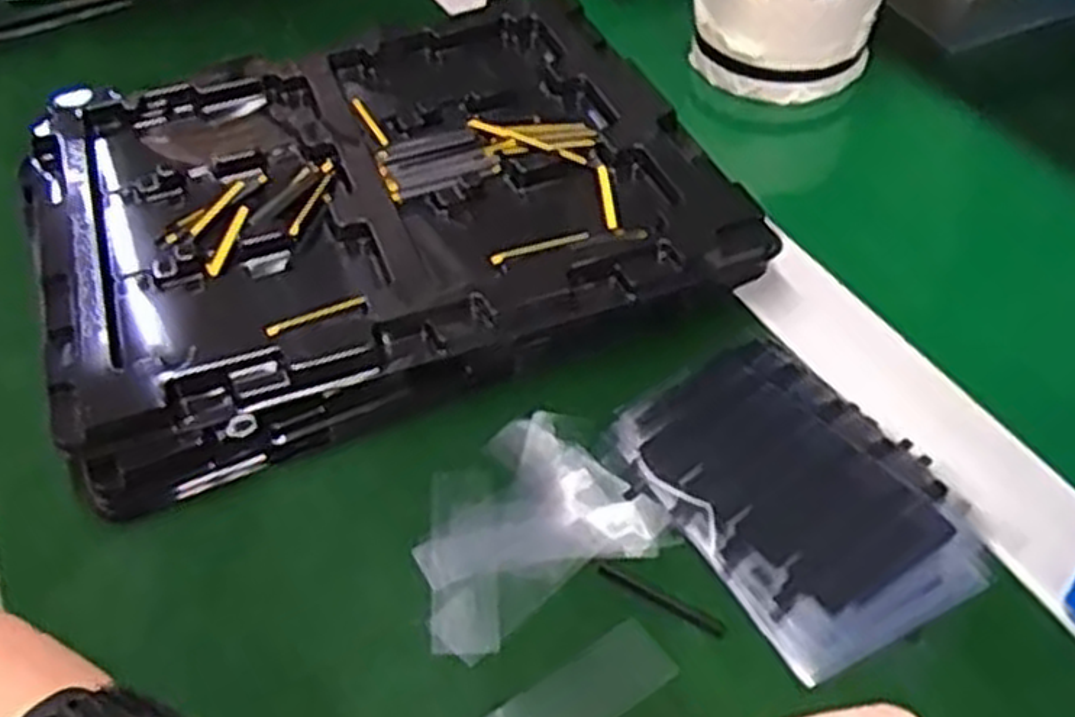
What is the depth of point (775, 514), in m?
0.349
